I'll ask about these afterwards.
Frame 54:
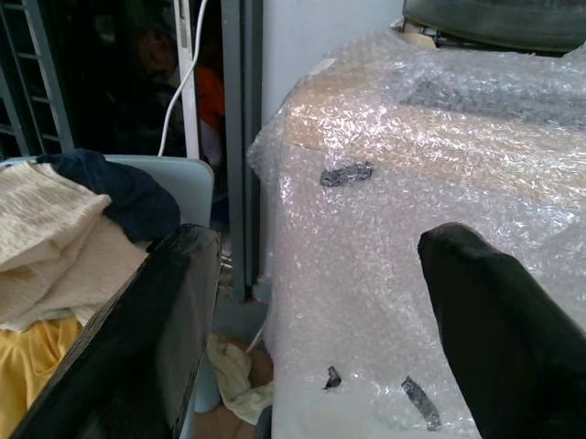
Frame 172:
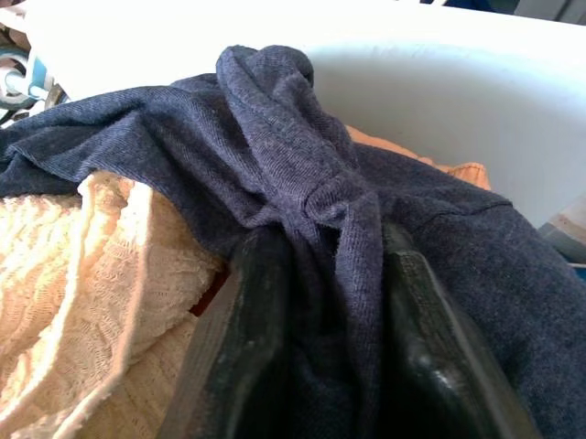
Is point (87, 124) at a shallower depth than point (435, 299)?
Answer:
nope
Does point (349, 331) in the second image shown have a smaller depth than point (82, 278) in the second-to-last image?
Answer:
yep
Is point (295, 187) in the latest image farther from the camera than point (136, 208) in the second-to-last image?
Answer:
nope
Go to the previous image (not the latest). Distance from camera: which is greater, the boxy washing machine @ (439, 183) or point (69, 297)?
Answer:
point (69, 297)
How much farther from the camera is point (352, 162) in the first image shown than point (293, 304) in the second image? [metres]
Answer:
0.27 m
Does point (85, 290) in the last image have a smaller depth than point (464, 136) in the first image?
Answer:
yep
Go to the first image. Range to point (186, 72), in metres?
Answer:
1.10 m
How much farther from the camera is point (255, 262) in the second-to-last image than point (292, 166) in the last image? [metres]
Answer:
1.07 m
